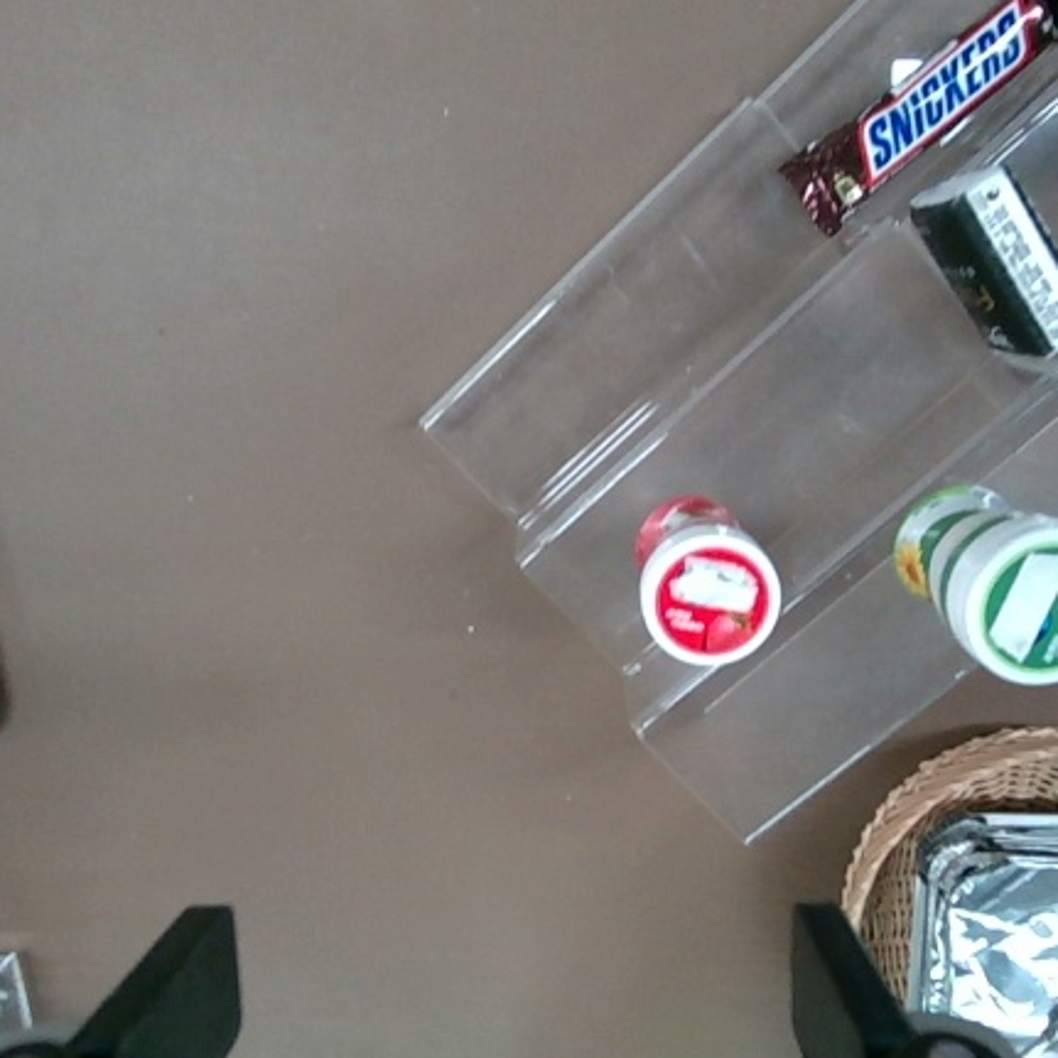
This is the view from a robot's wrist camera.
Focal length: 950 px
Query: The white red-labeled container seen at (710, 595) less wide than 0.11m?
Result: yes
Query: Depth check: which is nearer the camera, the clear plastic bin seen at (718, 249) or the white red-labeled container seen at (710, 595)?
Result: the white red-labeled container
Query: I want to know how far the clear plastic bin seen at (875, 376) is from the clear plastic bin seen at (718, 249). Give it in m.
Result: 0.109m
